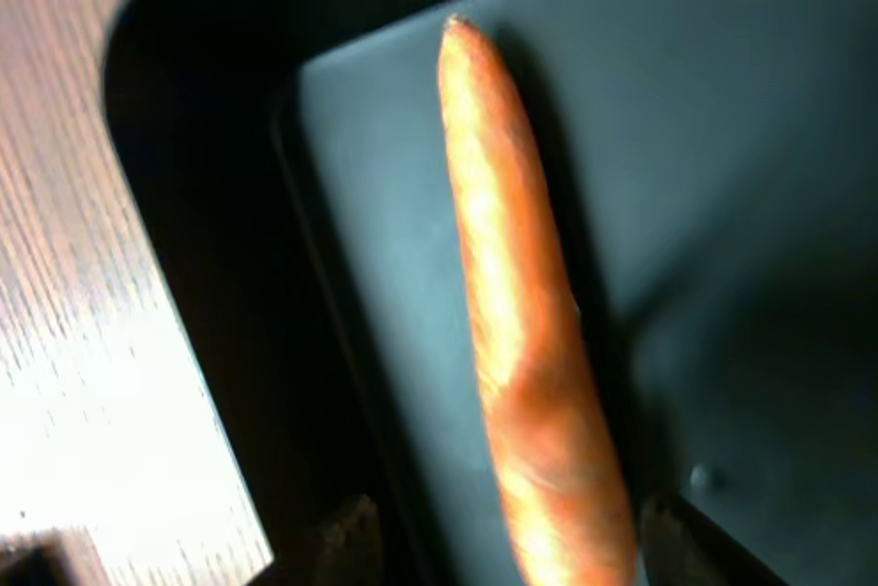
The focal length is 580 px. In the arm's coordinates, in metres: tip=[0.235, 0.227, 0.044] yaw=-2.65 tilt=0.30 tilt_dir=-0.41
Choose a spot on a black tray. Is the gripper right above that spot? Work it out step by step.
Black tray: at (809, 158)
Where the gripper would land: (534, 445)
Offset right in the image ≈ 0.054 m
Offset up in the image ≈ 0.061 m
Image right, in the arm's axes = (cos(yaw), sin(yaw)) = (cos(-2.65), sin(-2.65)) = (-0.882, -0.472)
Image up, in the arm's axes = (-sin(yaw), cos(yaw)) = (0.472, -0.882)
Move = offset right * image right + offset up * image up = 0.054 * (-0.882, -0.472) + 0.061 * (0.472, -0.882) = (-0.019, -0.079) m
Target = tip + move = (0.235, 0.227) + (-0.019, -0.079) = (0.216, 0.148) m
Length of the move = sqrt((-0.019)^2 + (-0.079)^2) = 0.081 m
Lined up (within 0.02 m)? 0.081 >= 0.02, so no
